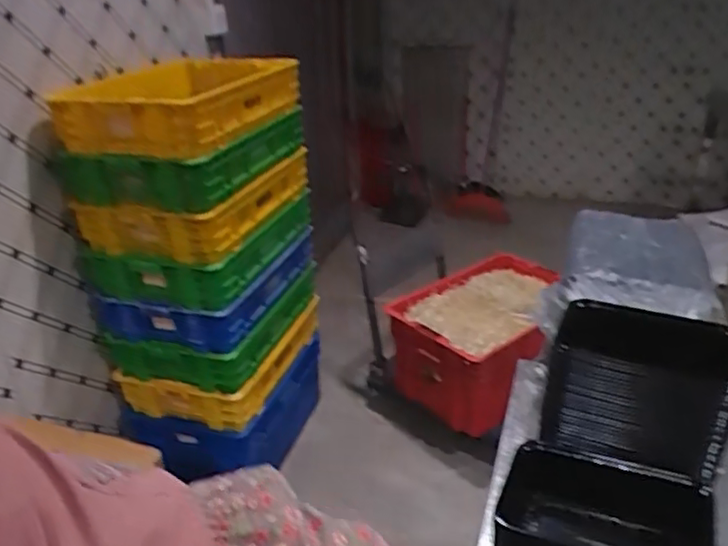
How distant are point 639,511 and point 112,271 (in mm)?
1280

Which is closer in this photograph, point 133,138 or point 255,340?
point 133,138

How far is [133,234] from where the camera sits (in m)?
1.45

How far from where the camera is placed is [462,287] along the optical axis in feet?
6.90

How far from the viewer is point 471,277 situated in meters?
2.20

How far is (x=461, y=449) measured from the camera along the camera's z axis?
76.71 inches

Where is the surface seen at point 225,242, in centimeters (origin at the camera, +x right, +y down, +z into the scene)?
(-32.1, -7.1, 144.8)

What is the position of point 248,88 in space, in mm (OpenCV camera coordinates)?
(-280, -447, 1516)

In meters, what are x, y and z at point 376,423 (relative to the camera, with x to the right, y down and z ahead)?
(0.043, 0.523, 2.173)

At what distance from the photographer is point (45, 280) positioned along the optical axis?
1.46m

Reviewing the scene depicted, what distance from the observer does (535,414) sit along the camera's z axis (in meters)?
0.84

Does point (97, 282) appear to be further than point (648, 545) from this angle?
Yes

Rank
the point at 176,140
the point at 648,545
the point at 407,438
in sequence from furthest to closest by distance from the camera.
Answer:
the point at 407,438 → the point at 176,140 → the point at 648,545

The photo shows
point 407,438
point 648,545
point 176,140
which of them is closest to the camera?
point 648,545

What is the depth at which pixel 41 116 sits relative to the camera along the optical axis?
136.1 centimetres

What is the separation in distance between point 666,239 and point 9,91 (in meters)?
1.29

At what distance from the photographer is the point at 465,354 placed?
1.78 metres

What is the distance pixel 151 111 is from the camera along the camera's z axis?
1.26 meters

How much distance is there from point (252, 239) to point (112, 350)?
0.48 meters

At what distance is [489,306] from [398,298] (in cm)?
29.8

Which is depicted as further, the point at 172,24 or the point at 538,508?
the point at 172,24

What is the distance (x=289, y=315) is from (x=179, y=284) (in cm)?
44.4

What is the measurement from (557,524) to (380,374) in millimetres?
1509
